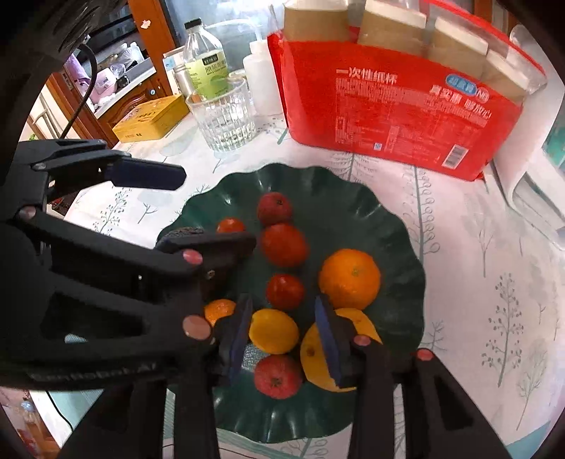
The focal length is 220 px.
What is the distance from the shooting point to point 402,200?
0.206 metres

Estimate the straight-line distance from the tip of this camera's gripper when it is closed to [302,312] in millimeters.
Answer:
39

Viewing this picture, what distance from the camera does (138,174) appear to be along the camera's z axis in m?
0.106

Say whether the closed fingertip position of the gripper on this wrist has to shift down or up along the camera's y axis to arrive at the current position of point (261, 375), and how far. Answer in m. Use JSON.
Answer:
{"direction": "down", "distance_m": 0.052}

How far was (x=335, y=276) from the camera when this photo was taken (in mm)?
143

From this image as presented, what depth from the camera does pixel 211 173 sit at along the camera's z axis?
0.257 meters

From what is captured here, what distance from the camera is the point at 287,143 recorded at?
0.266 metres

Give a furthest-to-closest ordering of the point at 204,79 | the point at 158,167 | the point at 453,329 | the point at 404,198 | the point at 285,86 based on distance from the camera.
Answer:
the point at 204,79
the point at 404,198
the point at 285,86
the point at 453,329
the point at 158,167

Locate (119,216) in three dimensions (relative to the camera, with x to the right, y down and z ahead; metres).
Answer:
(-0.242, -0.039, 0.249)

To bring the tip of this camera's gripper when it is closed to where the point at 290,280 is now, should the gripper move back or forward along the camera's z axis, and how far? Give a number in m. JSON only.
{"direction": "forward", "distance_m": 0.021}

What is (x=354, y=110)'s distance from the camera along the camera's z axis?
7.08 inches

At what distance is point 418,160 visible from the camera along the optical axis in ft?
0.701

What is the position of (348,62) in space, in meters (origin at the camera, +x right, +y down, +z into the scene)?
(0.055, -0.153, 0.129)

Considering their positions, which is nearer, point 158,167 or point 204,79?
point 158,167

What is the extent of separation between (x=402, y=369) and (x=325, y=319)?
1.72 inches

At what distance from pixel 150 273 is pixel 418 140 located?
0.858ft

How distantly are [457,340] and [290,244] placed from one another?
6.98 inches

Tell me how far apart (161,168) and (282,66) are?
0.152 metres

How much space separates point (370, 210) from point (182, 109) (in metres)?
0.409

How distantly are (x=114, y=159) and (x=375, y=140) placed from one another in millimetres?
245

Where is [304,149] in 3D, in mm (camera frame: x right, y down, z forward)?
(27, -118, 256)

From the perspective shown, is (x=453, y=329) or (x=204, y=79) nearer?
(x=453, y=329)

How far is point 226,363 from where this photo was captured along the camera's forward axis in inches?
2.73

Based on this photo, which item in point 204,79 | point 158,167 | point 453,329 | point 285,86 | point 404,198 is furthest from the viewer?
point 204,79

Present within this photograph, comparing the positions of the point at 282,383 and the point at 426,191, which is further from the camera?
the point at 426,191

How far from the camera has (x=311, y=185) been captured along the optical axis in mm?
202

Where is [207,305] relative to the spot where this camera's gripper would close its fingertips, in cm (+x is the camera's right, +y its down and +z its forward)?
(-5.6, 0.9, 1.6)
